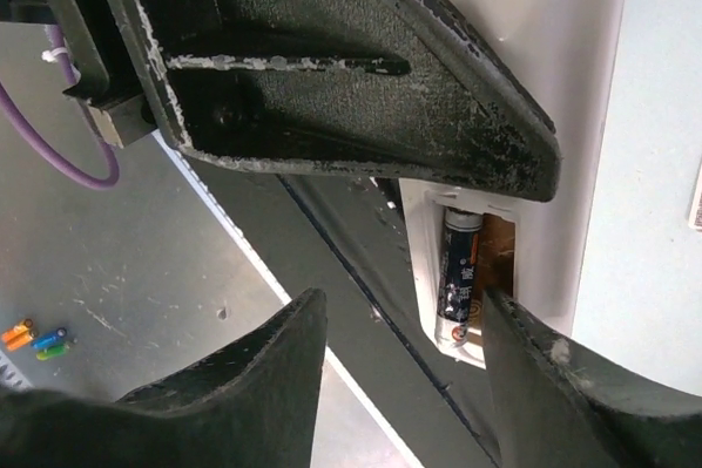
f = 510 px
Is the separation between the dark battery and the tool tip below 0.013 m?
No.

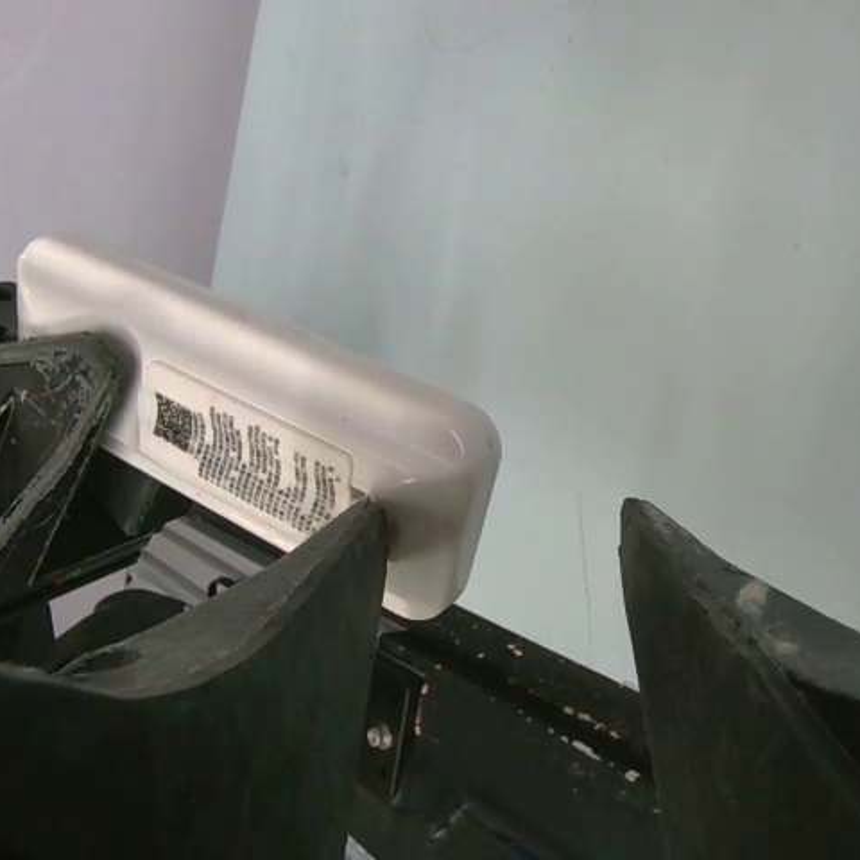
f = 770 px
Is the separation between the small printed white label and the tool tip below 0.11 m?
Yes.

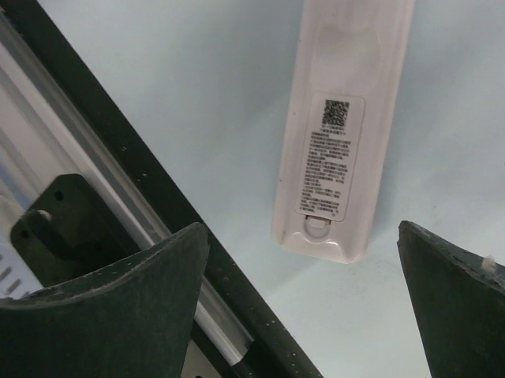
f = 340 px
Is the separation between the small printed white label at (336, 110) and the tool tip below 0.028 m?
No.

